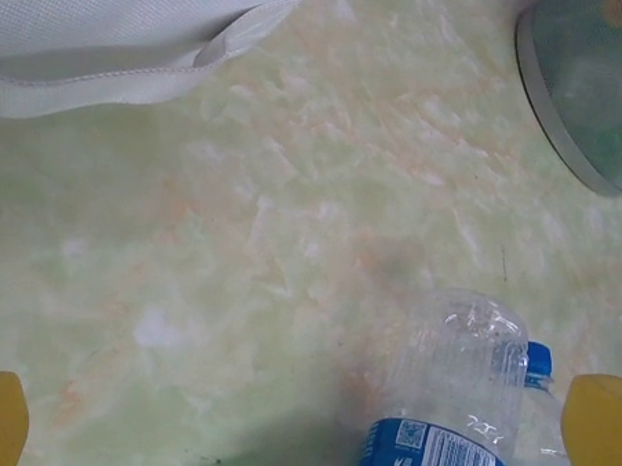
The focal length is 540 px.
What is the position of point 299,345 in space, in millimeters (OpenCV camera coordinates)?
(-6, 54, 268)

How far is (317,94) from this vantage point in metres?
0.322

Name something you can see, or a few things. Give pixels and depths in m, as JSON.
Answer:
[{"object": "blue-labelled bottle", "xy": [446, 447], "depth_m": 0.231}]

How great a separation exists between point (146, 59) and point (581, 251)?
39.6 centimetres

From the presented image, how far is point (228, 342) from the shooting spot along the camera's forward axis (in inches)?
9.64

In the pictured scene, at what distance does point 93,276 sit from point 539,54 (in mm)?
428

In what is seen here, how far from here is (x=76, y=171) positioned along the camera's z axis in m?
0.221

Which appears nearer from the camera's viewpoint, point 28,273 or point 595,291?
point 28,273

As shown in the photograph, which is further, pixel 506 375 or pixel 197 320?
pixel 506 375

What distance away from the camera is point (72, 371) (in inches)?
7.95

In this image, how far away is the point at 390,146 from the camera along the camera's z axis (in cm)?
35.1

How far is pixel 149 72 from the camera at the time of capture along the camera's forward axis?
0.187m

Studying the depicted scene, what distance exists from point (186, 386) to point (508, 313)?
16.8 centimetres

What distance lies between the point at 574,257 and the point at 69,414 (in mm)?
403

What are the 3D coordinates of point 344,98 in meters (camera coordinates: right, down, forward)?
(0.020, -0.084, 0.335)

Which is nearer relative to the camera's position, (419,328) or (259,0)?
(259,0)

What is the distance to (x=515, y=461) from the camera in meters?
0.277

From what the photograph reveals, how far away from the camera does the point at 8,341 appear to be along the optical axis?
0.191m
